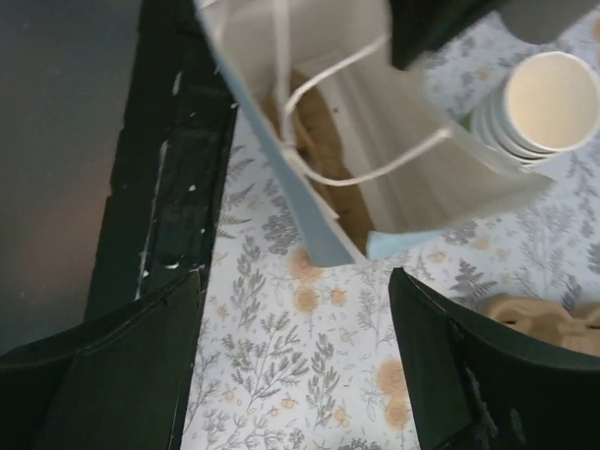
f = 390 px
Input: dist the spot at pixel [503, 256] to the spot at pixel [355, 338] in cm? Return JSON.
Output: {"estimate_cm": 21.0}
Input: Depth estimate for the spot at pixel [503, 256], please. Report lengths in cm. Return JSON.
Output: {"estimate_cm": 47.7}
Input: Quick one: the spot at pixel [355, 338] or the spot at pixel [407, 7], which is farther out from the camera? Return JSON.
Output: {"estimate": "spot at pixel [355, 338]"}
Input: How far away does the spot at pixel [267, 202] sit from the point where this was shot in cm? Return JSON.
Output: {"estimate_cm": 46.1}
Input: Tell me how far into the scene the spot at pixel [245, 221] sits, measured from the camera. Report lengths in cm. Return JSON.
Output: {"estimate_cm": 45.7}
